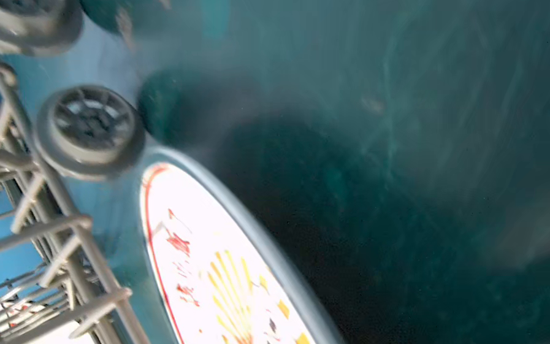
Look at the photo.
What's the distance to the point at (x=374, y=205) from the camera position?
I'd estimate 3.4 in.
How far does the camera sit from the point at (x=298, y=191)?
Roughly 4.3 in from the viewpoint.
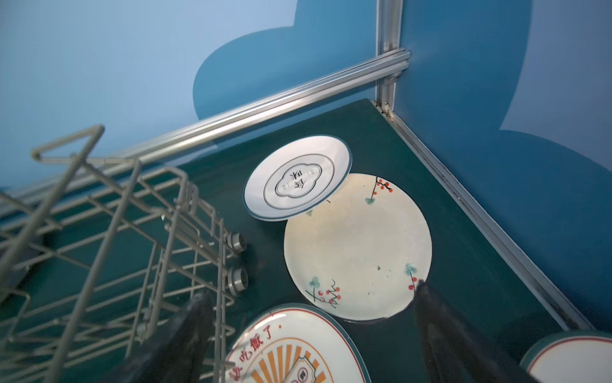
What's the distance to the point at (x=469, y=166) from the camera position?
I'd estimate 13.7 in.
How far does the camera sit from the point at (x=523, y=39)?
Roughly 9.1 in from the viewpoint.
